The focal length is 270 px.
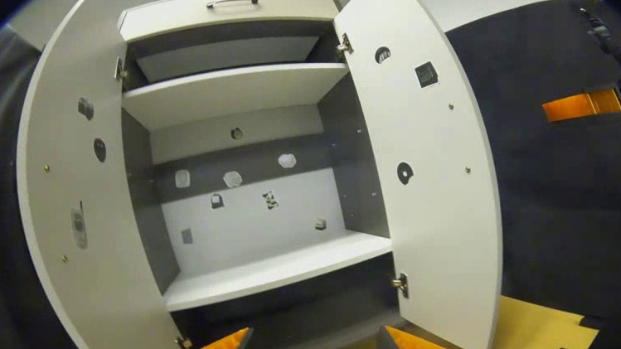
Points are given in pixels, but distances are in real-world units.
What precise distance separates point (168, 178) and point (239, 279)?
0.36 meters

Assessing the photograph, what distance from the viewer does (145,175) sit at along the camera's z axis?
524mm

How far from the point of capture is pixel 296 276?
43.5 cm

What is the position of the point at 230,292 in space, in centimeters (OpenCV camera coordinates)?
(-13.9, 22.1, 39.1)

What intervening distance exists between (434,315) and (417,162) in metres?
0.31

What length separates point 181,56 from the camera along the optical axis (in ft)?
1.83

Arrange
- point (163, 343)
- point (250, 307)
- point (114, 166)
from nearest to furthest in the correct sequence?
point (163, 343), point (114, 166), point (250, 307)

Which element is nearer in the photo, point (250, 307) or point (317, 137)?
point (250, 307)

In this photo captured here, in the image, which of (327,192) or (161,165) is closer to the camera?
(161,165)

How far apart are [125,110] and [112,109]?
5.37 inches

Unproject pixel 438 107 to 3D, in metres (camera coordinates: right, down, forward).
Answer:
(0.173, -0.112, 0.327)

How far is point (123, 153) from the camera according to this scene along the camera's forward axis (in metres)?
0.40

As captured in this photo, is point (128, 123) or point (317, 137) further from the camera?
point (317, 137)

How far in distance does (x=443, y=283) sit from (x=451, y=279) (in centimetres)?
2.4

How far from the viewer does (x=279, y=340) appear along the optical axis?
1.539 feet

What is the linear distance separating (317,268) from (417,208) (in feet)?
0.70

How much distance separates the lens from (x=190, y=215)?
0.62m

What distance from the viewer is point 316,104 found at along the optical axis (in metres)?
0.79

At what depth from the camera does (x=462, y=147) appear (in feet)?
0.99

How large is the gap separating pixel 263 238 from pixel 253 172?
20.2 centimetres

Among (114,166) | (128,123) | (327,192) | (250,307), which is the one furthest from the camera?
(327,192)

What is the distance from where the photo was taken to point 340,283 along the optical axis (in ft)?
2.28

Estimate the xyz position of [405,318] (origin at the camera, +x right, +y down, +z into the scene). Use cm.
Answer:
(20.8, 34.2, 46.0)
